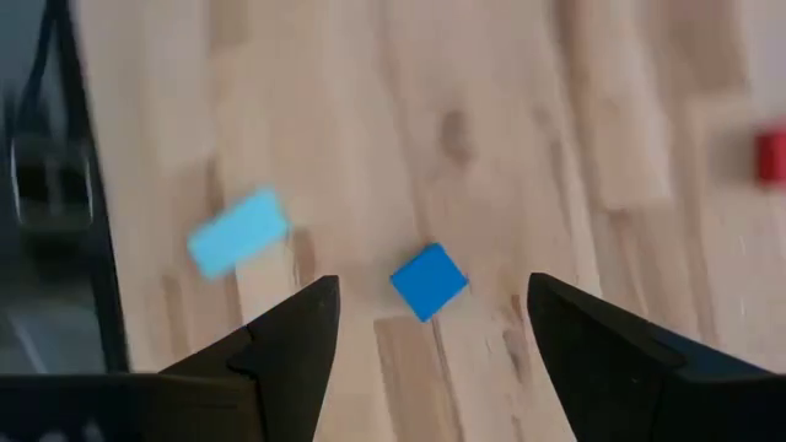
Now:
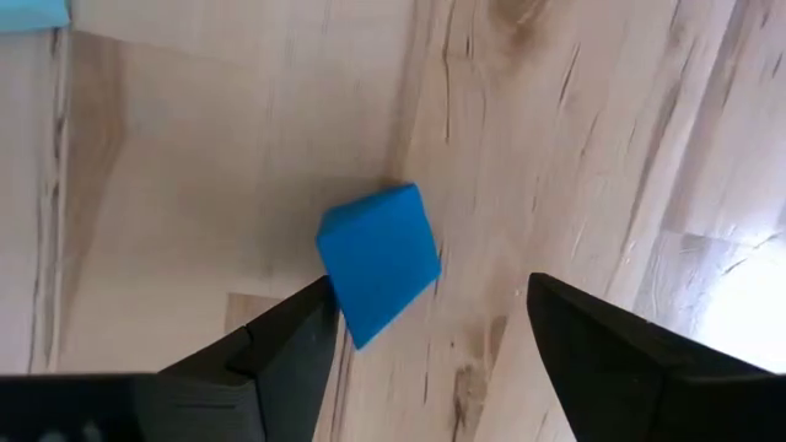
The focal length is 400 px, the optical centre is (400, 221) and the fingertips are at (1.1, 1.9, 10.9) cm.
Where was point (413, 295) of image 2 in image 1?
[452, 294]
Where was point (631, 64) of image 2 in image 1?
[524, 142]
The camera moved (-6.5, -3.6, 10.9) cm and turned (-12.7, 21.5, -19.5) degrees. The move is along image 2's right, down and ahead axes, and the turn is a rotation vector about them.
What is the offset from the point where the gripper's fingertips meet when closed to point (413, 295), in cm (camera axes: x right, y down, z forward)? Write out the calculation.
Same point in image 1: (452, 294)
Lens distortion: small
Without the rotation = (452, 294) rotated by (12.7, -21.5, 19.5) degrees = (289, 193)
Shift in x = 289 - 413 = -124 px
Pixels from centre = 289 - 400 = -111 px
Depth = (focal length · move right - pixels from centre · move ahead) / shift = (400 · (-6.5) - (-111) · 10.9) / (-124) = (-2600 - (-1209.9)) / (-124) = -1390.1 / (-124) = 11.2 cm
Right of the camera = (x - centre x) · depth / focal length = (413 - 400) · 11.2 / 400 = 0.4 cm
Down from the camera = (y - centre y) · depth / focal length = (295 - 221) · 11.2 / 400 = 2.1 cm
From the fingertips = (right, down, depth) - fingertips = (0.4, 2.1, 11.2) - (1.1, 1.9, 10.9) = (-0.7, 0.2, 0.3) cm
If I closed now, would that point be between the fingertips? yes
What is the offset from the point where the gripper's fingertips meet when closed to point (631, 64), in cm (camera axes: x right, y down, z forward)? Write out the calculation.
Same point in image 1: (524, 142)
Lens distortion: small
Without the rotation = (524, 142) rotated by (12.7, -21.5, 19.5) degrees = (409, 74)
Shift in x = 409 - 631 = -222 px
Pixels from centre = 409 - 400 = 9 px
Depth = (focal length · move right - pixels from centre · move ahead) / shift = (400 · (-6.5) - 9 · 10.9) / (-222) = (-2600 - 98.1) / (-222) = -2698.1 / (-222) = 12.2 cm
Right of the camera ≈ 7.2 cm
Down from the camera ≈ -4.9 cm
From the fingertips = (right, down, depth) - fingertips = (7.2, -4.9, 12.2) - (1.1, 1.9, 10.9) = (6.1, -6.8, 1.3) cm
If I closed now, would that point be between the fingertips? no
